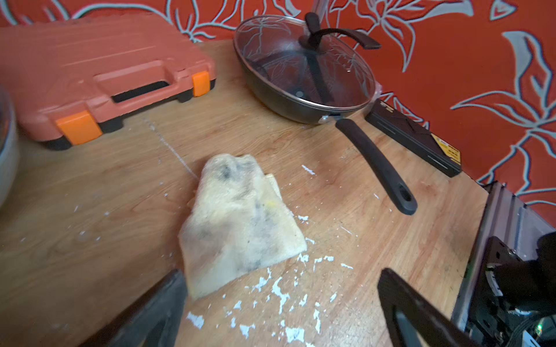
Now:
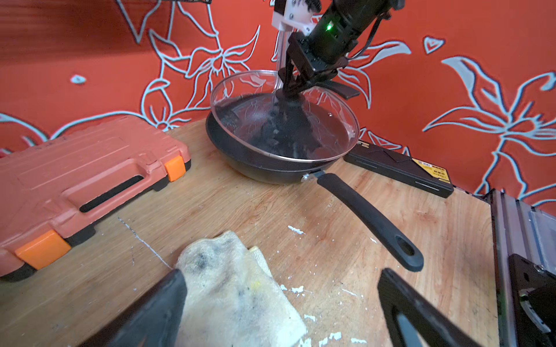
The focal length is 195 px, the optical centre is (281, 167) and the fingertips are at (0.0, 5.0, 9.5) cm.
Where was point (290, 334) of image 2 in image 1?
[294, 247]
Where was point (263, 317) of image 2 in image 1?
[274, 229]
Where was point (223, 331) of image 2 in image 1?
[242, 229]
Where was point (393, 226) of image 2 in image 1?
[398, 176]
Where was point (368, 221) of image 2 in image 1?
[376, 167]
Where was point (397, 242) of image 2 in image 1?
[398, 189]
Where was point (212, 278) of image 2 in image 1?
[235, 188]
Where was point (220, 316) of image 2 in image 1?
[240, 218]
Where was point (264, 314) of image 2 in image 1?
[275, 227]
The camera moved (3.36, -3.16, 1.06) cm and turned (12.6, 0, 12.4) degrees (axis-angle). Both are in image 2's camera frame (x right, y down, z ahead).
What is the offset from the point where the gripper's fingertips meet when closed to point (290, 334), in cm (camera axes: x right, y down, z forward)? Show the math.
Same point in image 1: (294, 247)
Lens distortion: small, but non-square pixels can throw off triangulation
Depth ~ 21.9 cm
Right of the camera ~ 1.0 cm
Down from the camera ~ 17.7 cm
From the fingertips = (right, down, depth) - fingertips = (1.0, 17.7, 21.9) - (0.0, 5.0, 9.5) = (1.0, 12.7, 12.4) cm
Would closing now pinch that exact spot? no
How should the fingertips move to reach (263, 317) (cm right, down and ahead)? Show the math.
Same point in image 1: (274, 229)
Lens distortion: small, but non-square pixels can throw off triangulation
Depth ~ 22.2 cm
Right of the camera ~ -2.0 cm
Down from the camera ~ 16.1 cm
From the fingertips = (right, down, depth) - fingertips = (-2.0, 16.1, 22.2) - (0.0, 5.0, 9.5) = (-2.0, 11.1, 12.7) cm
Would closing now pinch that exact spot? no
